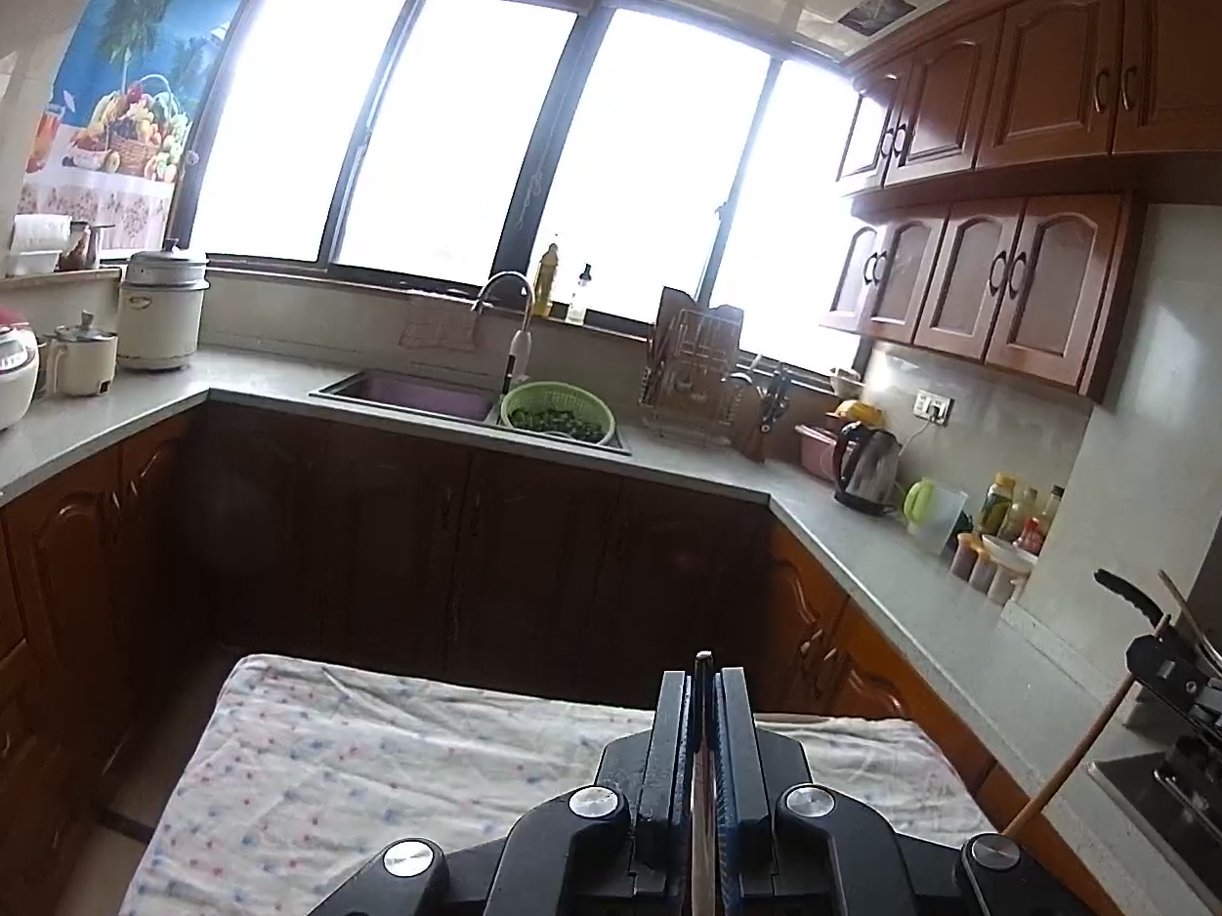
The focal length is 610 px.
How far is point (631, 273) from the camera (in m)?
1.903
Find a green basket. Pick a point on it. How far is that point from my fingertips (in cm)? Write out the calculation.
Where the fingertips would meet: at (694, 690), depth ≈ 13.1 cm
Green basket: at (531, 395), depth ≈ 157.1 cm
Ahead = object depth - fingertip depth = 157.1 - 13.1 = 144.0 cm
Right of the fingertips ≈ -44.4 cm
Down from the fingertips ≈ -40.6 cm
Straight-line distance = √(ahead² + right² + down²) = √(144.0² + (-44.4)² + (-40.6)²) = 156.1 cm
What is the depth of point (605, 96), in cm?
165.5
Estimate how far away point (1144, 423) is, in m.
0.811
